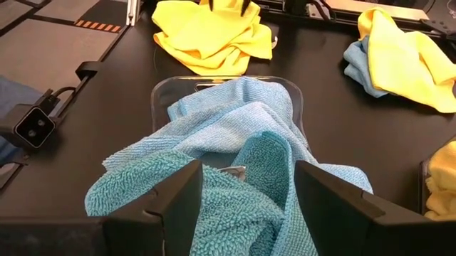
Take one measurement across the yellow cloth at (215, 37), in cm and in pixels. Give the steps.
Real size ≈ 24.0 cm
Opposite edges: (154, 37), (271, 37)
Size in pixels = 271 − 154 = 117 px
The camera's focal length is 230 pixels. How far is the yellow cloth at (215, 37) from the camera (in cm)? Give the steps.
Depth = focal length × real size ÷ size in pixels = 230 × 24.0 ÷ 117 = 47.2 cm
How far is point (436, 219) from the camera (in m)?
0.28
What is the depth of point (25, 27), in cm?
186.7
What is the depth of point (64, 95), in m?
0.36
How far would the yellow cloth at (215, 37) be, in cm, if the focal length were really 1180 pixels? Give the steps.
Depth = focal length × real size ÷ size in pixels = 1180 × 24.0 ÷ 117 = 242.1 cm
